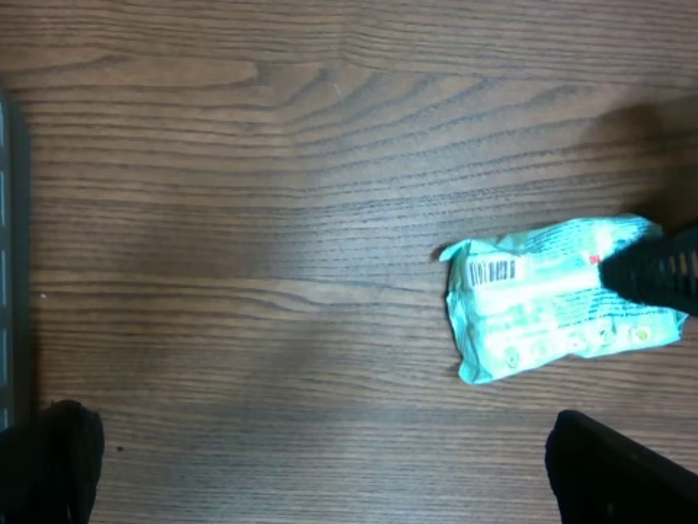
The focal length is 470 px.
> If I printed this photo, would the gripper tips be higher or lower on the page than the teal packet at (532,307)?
lower
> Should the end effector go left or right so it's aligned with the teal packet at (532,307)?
right
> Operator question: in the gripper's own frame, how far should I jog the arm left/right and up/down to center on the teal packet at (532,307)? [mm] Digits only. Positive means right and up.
[112, -57]
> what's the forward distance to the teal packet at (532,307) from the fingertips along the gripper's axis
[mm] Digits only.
141
